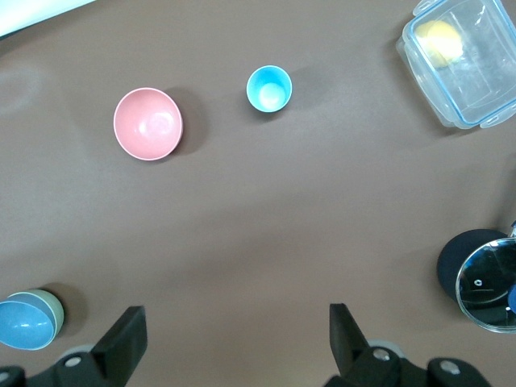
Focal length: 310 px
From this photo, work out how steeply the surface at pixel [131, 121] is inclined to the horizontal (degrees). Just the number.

33

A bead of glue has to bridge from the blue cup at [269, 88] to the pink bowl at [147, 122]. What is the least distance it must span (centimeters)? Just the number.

13.7

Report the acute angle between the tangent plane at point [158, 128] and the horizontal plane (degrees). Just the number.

2

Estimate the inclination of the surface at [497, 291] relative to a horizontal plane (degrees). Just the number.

3

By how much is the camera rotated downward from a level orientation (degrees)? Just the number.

80

